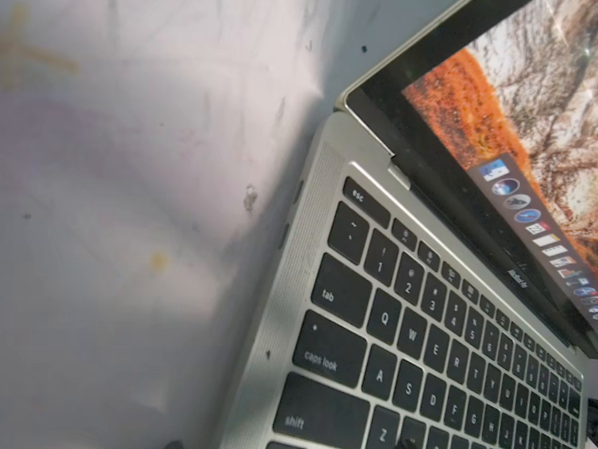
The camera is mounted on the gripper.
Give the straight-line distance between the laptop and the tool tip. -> 13.5 cm.
